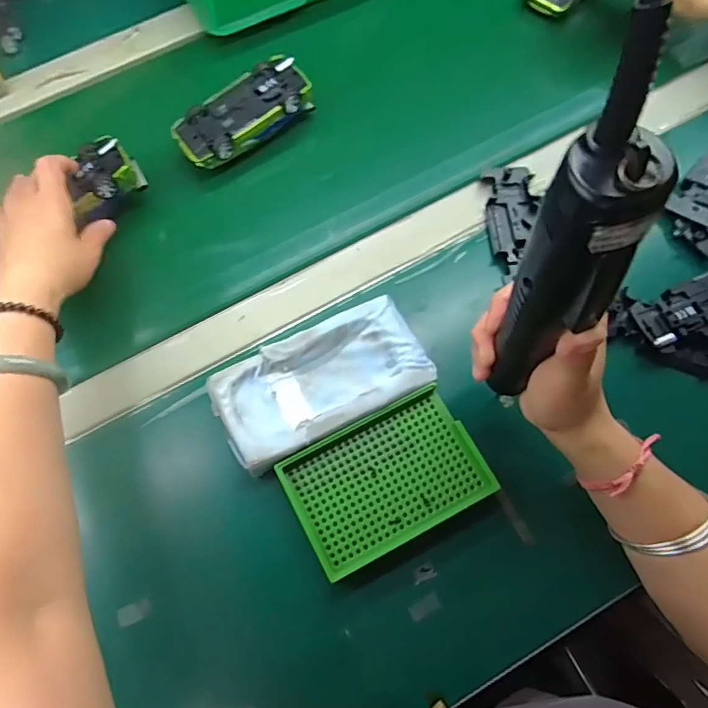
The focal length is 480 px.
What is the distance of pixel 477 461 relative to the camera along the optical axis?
358mm

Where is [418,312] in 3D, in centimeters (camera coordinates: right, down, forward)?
(5.2, -3.5, 42.0)

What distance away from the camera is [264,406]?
14.22 inches

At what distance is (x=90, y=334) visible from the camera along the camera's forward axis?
427 mm

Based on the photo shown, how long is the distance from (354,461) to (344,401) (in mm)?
46

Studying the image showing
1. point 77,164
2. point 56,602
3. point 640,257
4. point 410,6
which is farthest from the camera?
point 410,6

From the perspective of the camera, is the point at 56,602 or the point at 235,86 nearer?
the point at 56,602

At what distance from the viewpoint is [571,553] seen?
1.165 feet

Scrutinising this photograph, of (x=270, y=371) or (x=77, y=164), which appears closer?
(x=270, y=371)

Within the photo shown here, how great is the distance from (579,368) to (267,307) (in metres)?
0.251

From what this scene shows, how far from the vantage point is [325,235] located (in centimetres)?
46.4

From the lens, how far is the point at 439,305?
0.417 m

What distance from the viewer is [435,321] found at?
1.368 ft

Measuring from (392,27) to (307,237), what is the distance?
27.4cm

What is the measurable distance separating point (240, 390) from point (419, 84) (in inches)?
15.65

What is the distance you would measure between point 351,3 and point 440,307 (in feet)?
1.242

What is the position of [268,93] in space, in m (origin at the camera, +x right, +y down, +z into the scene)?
(-0.081, -0.237, 0.452)

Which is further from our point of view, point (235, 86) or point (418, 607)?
point (235, 86)

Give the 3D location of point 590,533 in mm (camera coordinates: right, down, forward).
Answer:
(167, 129, 351)

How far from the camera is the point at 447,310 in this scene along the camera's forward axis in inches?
16.34

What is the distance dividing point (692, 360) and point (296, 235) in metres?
0.350

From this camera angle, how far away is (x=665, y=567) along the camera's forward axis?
1.076 ft

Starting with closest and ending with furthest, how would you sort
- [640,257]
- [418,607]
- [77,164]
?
[418,607] < [77,164] < [640,257]
